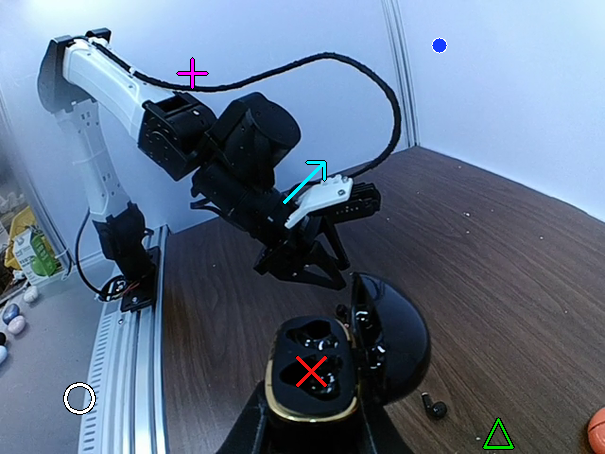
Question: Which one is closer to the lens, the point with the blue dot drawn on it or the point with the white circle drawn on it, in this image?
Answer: the point with the white circle drawn on it

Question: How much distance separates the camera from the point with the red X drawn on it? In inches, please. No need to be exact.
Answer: 3 inches

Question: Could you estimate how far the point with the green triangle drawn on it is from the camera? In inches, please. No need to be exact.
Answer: 8 inches

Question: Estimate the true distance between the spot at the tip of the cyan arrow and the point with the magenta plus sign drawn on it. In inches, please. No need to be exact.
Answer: 16 inches

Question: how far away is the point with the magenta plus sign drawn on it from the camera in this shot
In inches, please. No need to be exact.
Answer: 25 inches

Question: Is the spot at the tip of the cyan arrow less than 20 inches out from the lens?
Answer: nope

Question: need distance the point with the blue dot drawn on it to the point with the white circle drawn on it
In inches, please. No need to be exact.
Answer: 38 inches

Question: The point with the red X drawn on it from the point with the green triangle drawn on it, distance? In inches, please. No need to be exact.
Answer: 10 inches

